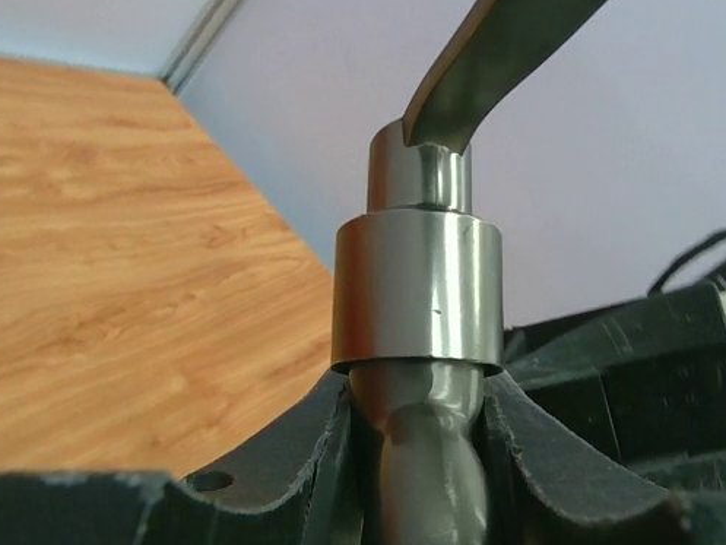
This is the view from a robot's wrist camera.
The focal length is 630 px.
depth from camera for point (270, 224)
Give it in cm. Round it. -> Approx. 85cm.
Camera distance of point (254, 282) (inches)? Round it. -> Approx. 29in.
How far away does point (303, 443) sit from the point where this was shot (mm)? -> Approx. 89mm.
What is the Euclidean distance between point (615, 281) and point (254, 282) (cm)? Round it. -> Approx. 44cm.
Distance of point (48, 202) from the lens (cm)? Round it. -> Approx. 60cm.
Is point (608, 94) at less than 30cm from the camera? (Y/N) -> N.
